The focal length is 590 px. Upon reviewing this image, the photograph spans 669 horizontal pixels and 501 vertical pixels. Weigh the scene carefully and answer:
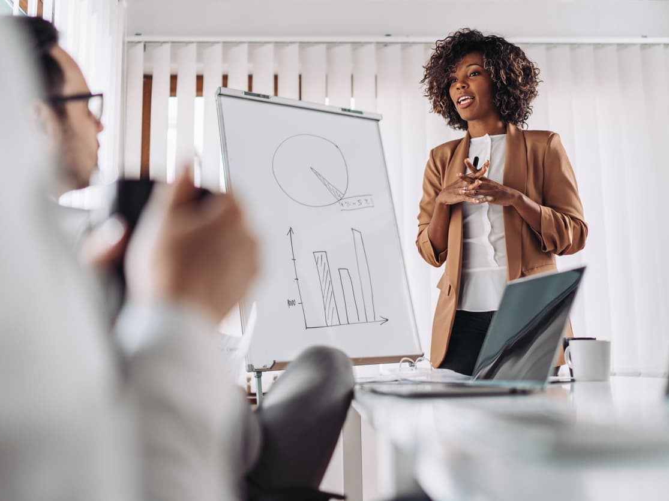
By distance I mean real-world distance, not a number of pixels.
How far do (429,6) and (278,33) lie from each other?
2.81 feet

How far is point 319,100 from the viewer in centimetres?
311

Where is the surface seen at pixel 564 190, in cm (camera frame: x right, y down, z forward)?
(69, -18, 175)

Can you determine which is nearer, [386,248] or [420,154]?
[386,248]

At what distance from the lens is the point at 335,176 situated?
6.91 feet

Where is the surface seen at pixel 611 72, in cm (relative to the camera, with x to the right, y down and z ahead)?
(152, -98, 322)

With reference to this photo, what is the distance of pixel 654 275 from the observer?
3.05 m

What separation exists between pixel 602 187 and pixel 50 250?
3287 mm

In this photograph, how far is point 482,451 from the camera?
1.15ft

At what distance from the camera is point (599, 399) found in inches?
27.4

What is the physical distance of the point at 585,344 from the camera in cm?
107

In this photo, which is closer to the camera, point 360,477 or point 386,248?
point 360,477

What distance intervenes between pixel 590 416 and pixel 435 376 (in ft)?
2.31

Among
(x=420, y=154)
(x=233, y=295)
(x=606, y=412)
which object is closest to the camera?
(x=233, y=295)

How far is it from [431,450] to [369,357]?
1.52 m

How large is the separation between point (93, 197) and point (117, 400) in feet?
6.37

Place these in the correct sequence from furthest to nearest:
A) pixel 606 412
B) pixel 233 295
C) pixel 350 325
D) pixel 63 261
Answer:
pixel 350 325 → pixel 606 412 → pixel 233 295 → pixel 63 261

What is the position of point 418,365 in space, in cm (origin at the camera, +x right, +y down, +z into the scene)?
(25, 34, 172)

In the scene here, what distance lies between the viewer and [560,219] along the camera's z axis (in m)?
1.65

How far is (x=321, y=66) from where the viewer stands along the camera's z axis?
3135 millimetres

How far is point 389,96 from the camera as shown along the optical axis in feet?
10.3

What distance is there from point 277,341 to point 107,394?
158 cm

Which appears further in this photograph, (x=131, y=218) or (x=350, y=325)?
(x=350, y=325)
